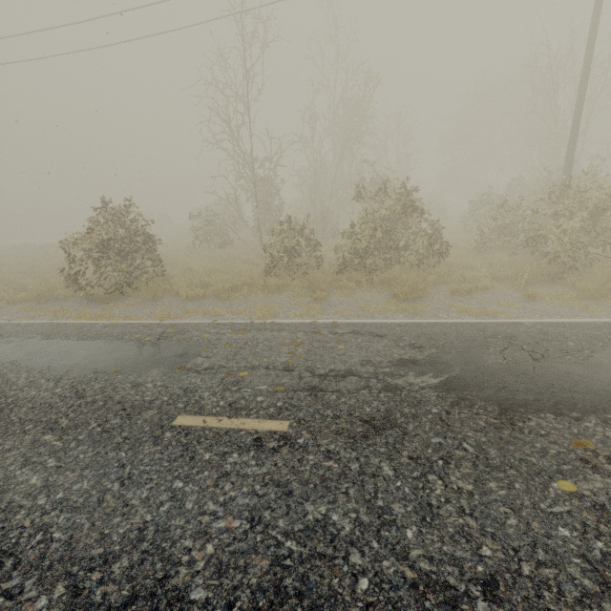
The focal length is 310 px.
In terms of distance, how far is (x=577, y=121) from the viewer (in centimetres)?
1116

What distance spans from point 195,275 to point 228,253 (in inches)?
162

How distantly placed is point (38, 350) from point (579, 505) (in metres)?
8.78

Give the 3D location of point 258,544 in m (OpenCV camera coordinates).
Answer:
(-0.38, 1.94, 2.48)

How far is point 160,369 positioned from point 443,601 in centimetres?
475

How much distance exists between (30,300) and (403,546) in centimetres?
1428

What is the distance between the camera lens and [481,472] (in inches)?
116

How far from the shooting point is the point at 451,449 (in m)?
3.23

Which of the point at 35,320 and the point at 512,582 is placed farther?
the point at 35,320

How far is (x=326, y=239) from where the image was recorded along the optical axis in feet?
64.8

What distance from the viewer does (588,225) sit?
916 cm

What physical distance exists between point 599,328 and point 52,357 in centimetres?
1054

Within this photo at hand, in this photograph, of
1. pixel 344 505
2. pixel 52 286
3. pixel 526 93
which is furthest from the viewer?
pixel 526 93

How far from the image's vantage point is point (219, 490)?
9.72 feet

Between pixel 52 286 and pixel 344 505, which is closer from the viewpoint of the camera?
pixel 344 505

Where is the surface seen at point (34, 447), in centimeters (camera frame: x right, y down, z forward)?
(-326, 171, 368)

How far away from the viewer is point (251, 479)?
3.05 meters

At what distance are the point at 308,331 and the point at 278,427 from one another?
9.72 ft

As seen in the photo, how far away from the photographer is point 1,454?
3598 mm

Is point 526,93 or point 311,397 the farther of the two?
point 526,93

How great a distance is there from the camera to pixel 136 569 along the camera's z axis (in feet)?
7.79

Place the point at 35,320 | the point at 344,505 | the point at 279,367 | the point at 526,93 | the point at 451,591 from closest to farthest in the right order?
the point at 451,591, the point at 344,505, the point at 279,367, the point at 35,320, the point at 526,93

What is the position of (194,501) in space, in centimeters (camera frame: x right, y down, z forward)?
(-104, 184, 287)
